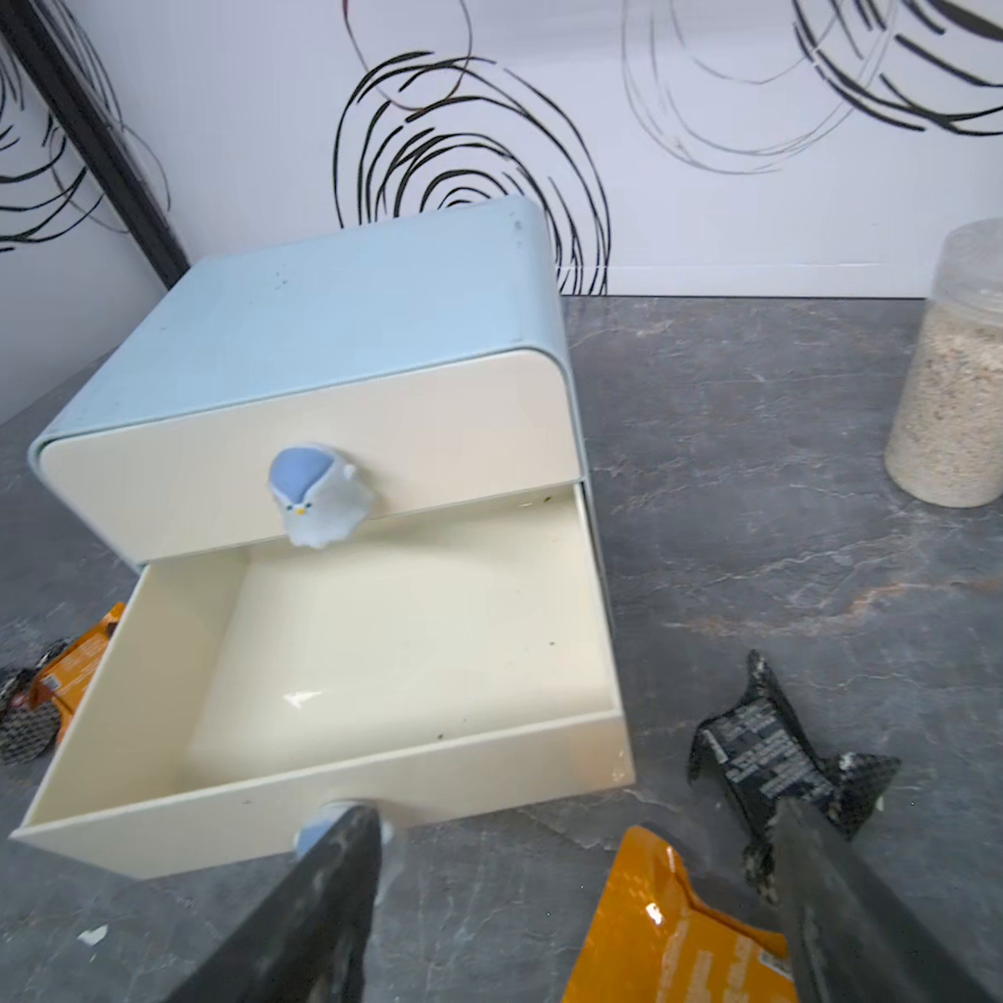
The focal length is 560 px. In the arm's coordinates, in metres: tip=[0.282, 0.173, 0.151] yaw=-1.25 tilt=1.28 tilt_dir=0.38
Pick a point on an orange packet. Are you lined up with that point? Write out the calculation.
Orange packet: pixel (672, 952)
Spot straight below the gripper: (659, 972)
Error right in the picture ≈ 0.005 m
Error up in the picture ≈ 0.005 m
Picture right, in the arm's axes = (cos(yaw), sin(yaw)) = (cos(-1.25), sin(-1.25)) = (0.315, -0.949)
Picture up, in the arm's axes = (-sin(yaw), cos(yaw)) = (0.949, 0.315)
Move = error right * picture right + error up * picture up = 0.005 * (0.315, -0.949) + 0.005 * (0.949, 0.315) = (0.006, -0.003) m
New position = tip + move = (0.282, 0.173) + (0.006, -0.003) = (0.288, 0.170) m
Distance to move = sqrt(0.006^2 + (-0.003)^2) = 0.007 m
Lined up (within 0.02 m)? 0.007 < 0.02, so yes
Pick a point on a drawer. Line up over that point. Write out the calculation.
Drawer: pixel (393, 670)
Spot straight below the gripper: (659, 972)
Error right in the picture ≈ -0.092 m
Error up in the picture ≈ 0.083 m
Picture right, in the arm's axes = (cos(yaw), sin(yaw)) = (cos(-1.25), sin(-1.25)) = (0.315, -0.949)
Picture up, in the arm's axes = (-sin(yaw), cos(yaw)) = (0.949, 0.315)
Move = error right * picture right + error up * picture up = -0.092 * (0.315, -0.949) + 0.083 * (0.949, 0.315) = (0.050, 0.113) m
New position = tip + move = (0.282, 0.173) + (0.050, 0.113) = (0.332, 0.286) m
Distance to move = sqrt(0.050^2 + 0.113^2) = 0.124 m
Lined up before the move (within 0.02 m)? 0.124 >= 0.02, so no
